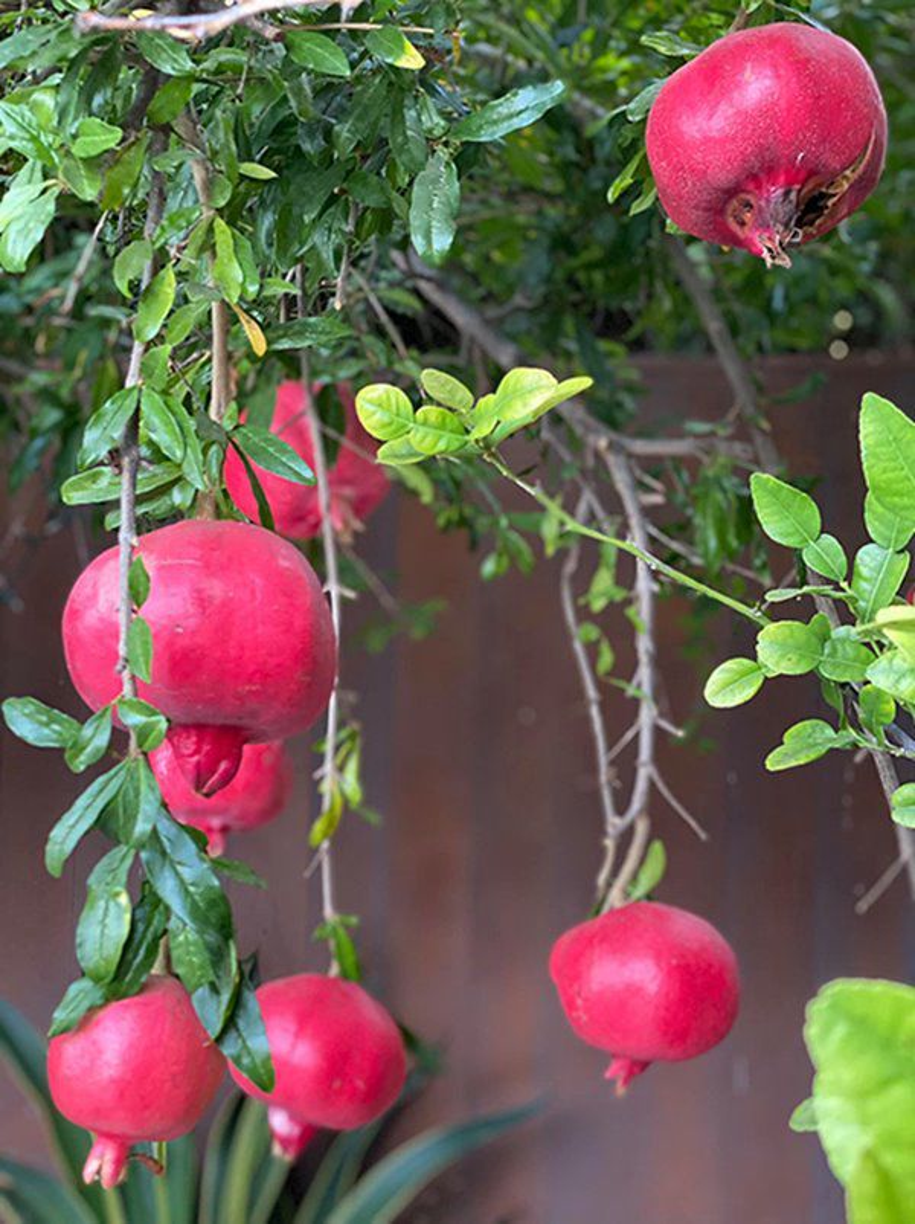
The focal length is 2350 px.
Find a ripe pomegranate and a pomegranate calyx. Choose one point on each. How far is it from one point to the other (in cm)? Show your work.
Ripe pomegranate: pixel (211, 640), depth ~ 78.5 cm
Pomegranate calyx: pixel (206, 754), depth ~ 82.5 cm
Gap in the image plane ~ 4.1 cm
Depth gap = 82.5 - 78.5 = 4.0 cm
Total distance = sqrt(gap in the image plane**2 + depth gap**2) = sqrt(4.1**2 + 4.0**2) = 5.7 cm
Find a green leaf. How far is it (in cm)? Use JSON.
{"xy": [105, 916], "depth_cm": 77.5}
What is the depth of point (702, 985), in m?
1.08
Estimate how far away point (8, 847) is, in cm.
101.5
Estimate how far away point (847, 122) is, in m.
0.83
